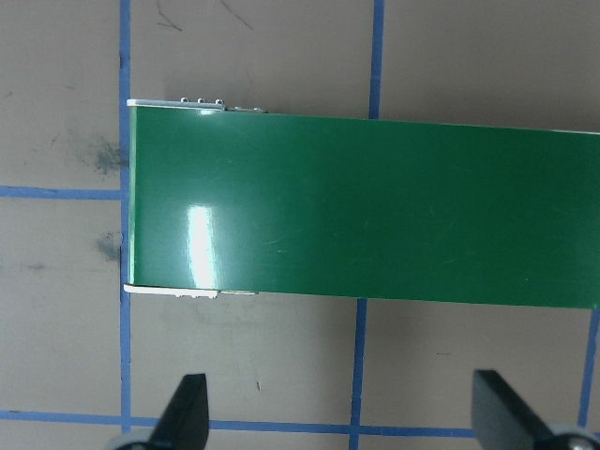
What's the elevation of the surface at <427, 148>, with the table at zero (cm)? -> Around 7.1 cm
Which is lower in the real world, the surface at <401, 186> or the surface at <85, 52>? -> The surface at <85, 52>
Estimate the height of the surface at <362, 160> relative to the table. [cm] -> Around 7.0 cm
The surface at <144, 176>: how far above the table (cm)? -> Around 7.1 cm
